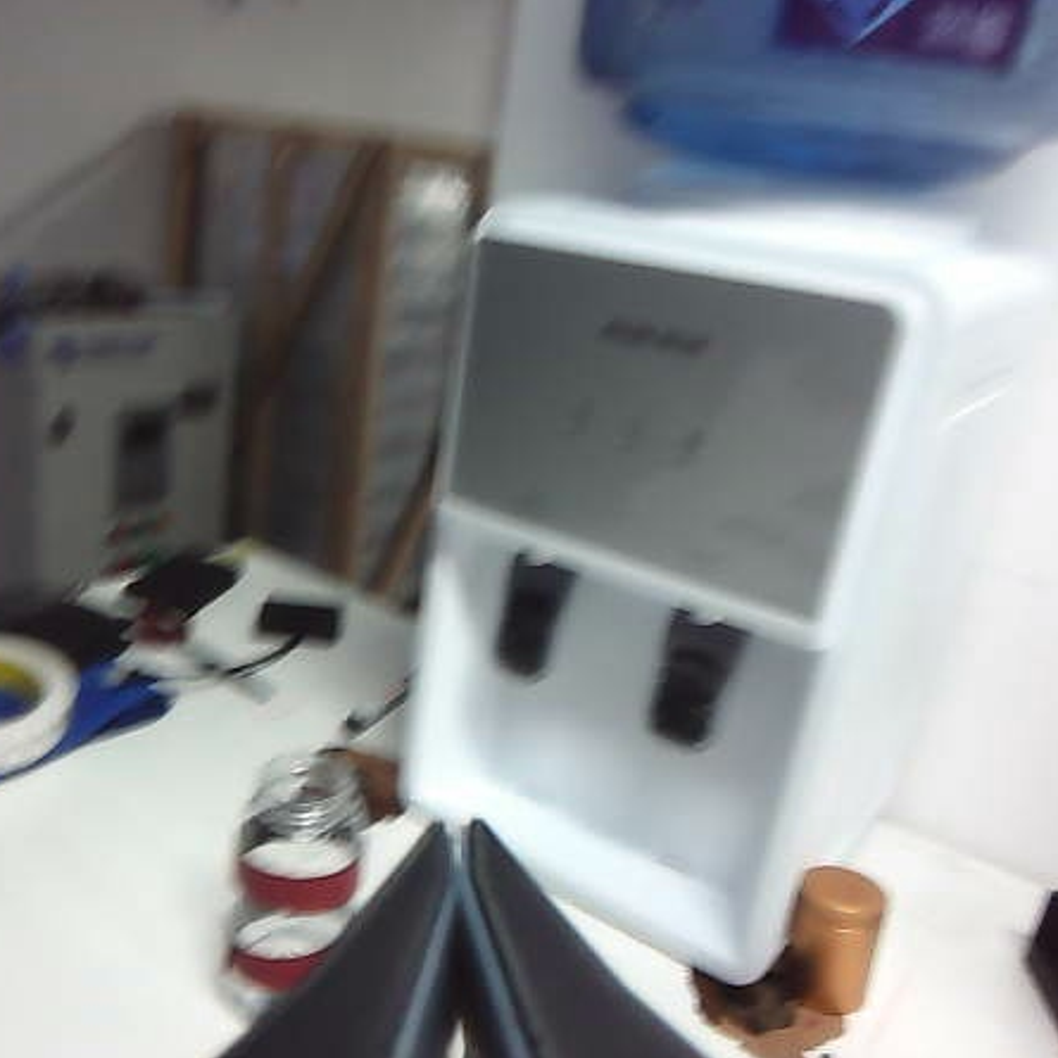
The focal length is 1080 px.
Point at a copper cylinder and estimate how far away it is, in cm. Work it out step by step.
Pixel: (838, 914)
Opposite edges: (817, 1008), (848, 871)
Size in pixels = √((848 - 817)² + (1008 - 871)²) = 140 px
Real size ≈ 7.7 cm
Depth = focal length · real size / size in pixels = 1080 · 7.7 / 140 = 59.4 cm
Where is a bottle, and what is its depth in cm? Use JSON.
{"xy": [885, 91], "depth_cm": 48.2}
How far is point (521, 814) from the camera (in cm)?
71.0
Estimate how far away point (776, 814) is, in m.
0.573
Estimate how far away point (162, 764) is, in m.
0.746
